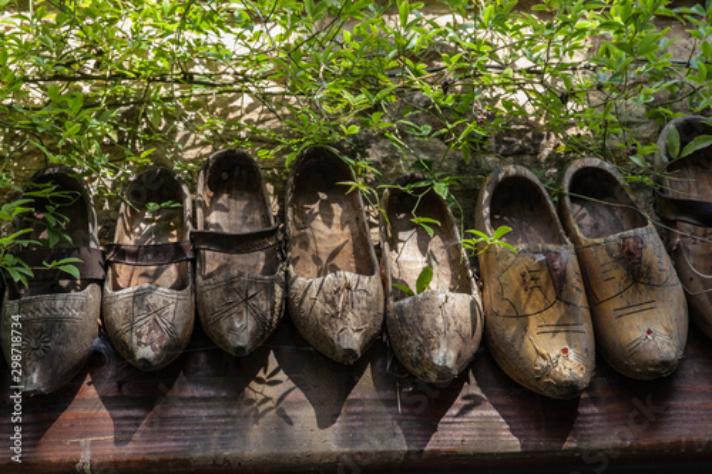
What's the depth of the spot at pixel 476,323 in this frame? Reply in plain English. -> From the viewpoint of this photo, the spot at pixel 476,323 is 90.8 centimetres away.
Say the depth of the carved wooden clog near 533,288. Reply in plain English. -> The camera sees the carved wooden clog near 533,288 at a depth of 92.6 centimetres.
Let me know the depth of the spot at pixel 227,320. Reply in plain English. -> Along the camera's viewing axis, the spot at pixel 227,320 is 88.3 centimetres out.
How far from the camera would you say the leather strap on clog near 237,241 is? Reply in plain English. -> The camera sees the leather strap on clog near 237,241 at a depth of 95.8 centimetres.
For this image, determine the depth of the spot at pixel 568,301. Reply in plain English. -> The distance between the lens and the spot at pixel 568,301 is 92.5 centimetres.
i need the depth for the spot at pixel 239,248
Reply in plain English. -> The camera depth at the spot at pixel 239,248 is 96.0 centimetres.
